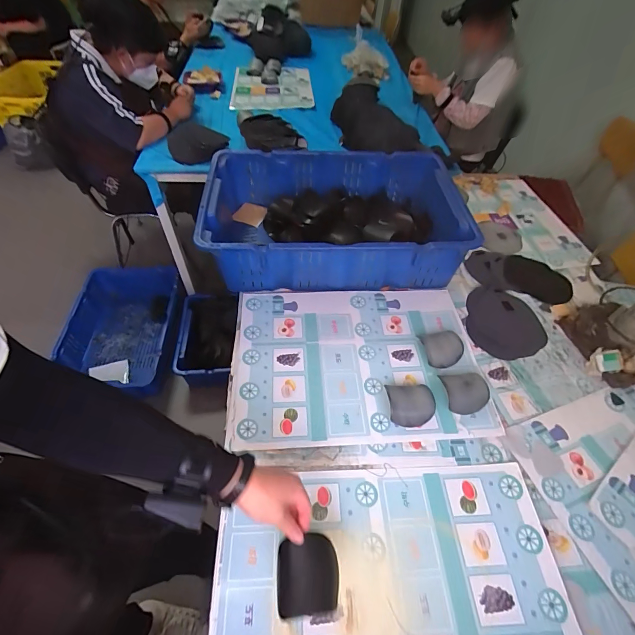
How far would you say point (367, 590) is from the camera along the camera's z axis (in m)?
0.54

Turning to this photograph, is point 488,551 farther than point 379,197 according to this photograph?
No

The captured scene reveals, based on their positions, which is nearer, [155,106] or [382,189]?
[382,189]

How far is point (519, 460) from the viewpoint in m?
0.68

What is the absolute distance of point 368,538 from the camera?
0.58 metres

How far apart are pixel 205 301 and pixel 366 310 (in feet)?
3.71

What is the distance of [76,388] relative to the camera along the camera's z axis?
0.38m

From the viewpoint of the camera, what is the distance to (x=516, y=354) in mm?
836

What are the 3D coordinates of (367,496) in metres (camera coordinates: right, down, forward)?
(0.089, 0.319, 0.623)

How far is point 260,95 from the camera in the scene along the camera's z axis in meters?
1.84

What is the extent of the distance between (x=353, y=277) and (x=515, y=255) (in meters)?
0.57

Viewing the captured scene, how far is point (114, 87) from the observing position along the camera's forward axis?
136.2 centimetres

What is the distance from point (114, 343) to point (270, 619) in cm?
154.1

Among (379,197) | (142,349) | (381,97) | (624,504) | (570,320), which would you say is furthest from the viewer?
(381,97)

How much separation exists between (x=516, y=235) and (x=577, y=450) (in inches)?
29.30

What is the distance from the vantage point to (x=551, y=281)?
3.343 feet

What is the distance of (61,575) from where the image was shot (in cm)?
38.5

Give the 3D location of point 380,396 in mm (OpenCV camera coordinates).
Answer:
(134, 167, 740)

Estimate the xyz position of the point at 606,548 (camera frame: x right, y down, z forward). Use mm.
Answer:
(489, 391, 592)

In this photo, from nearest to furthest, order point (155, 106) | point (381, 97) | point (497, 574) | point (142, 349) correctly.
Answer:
1. point (497, 574)
2. point (155, 106)
3. point (142, 349)
4. point (381, 97)

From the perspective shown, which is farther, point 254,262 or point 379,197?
point 379,197

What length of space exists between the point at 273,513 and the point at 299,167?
98.7 centimetres

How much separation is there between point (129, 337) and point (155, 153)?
34.61 inches
